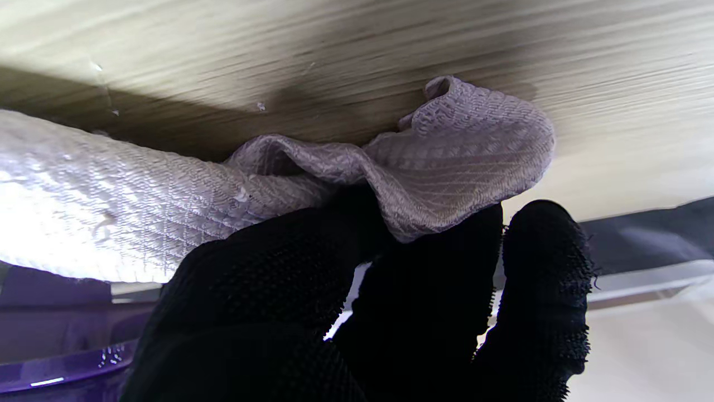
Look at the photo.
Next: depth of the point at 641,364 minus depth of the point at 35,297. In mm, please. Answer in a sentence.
The additional distance from the camera to the point at 641,364, beyond the point at 35,297, is 269 millimeters.
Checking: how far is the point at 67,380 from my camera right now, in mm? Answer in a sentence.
The distance from the camera to the point at 67,380 is 147 millimeters.
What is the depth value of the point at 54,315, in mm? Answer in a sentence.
Along the camera's viewing axis, the point at 54,315 is 164 millimeters out.
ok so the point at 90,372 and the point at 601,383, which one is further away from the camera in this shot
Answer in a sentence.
Looking at the point at 90,372 and the point at 601,383, the one further back is the point at 601,383.
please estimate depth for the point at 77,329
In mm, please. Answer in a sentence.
The distance between the lens and the point at 77,329 is 162 millimeters.
